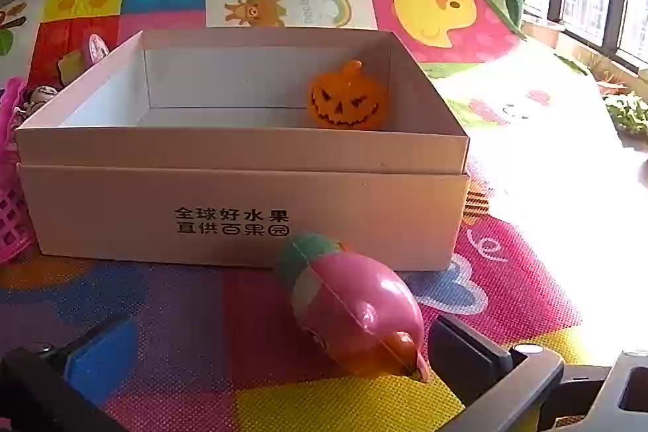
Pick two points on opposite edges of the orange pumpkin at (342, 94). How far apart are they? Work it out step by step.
Actual size: about 5.5 cm
Edges: (308, 94), (387, 94)
Size in the image = 387 - 308 = 79 px
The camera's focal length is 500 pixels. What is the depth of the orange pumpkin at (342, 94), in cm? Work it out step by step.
Depth = focal length * actual size / size in the image = 500 * 5.5 / 79 = 34.8 cm
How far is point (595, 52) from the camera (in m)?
2.25
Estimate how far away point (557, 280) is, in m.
0.22
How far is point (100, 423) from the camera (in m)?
0.07
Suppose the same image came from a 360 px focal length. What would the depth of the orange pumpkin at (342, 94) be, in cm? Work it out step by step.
Depth = focal length * actual size / size in the image = 360 * 5.5 / 79 = 25.1 cm
